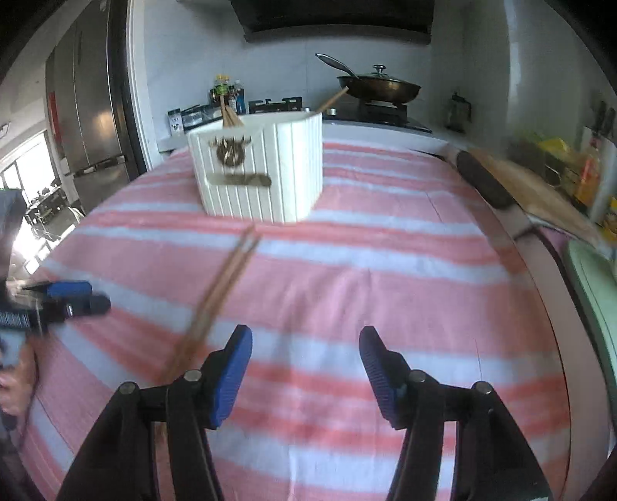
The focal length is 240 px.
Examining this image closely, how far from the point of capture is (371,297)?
0.202 meters

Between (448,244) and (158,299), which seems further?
(448,244)

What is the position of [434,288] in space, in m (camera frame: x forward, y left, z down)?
(0.203, -0.124, 0.021)

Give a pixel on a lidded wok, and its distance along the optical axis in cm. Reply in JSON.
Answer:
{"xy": [380, 87], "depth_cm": 60.0}

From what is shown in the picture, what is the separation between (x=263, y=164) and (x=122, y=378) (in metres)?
0.255

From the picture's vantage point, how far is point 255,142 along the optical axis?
0.226m

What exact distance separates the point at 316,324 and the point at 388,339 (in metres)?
0.058

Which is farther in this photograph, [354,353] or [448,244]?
[448,244]

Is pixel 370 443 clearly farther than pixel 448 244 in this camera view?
No

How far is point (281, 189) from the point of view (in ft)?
0.849

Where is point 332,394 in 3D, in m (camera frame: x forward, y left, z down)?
(0.141, -0.018, 0.085)

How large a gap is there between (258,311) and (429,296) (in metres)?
0.155

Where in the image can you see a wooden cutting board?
(540, 193)

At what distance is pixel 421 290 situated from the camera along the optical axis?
203mm

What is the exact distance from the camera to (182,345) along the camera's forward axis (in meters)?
0.167

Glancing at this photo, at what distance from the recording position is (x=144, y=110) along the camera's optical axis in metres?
0.594

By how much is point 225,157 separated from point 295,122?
0.301 feet

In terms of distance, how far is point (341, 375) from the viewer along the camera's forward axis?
0.494 feet

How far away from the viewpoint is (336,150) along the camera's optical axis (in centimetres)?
52.6
